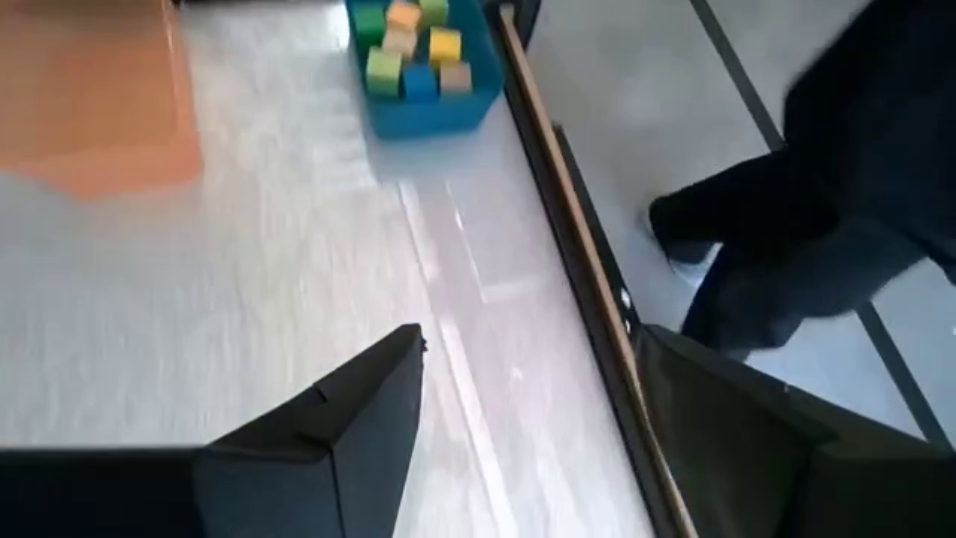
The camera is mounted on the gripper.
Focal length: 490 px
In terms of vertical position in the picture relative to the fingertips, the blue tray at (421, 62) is further up.
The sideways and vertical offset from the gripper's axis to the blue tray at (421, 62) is 6.5 centimeters to the left and 7.8 centimeters up.
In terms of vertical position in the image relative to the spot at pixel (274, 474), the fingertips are further up.
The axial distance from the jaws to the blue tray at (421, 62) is 42.9 centimeters.
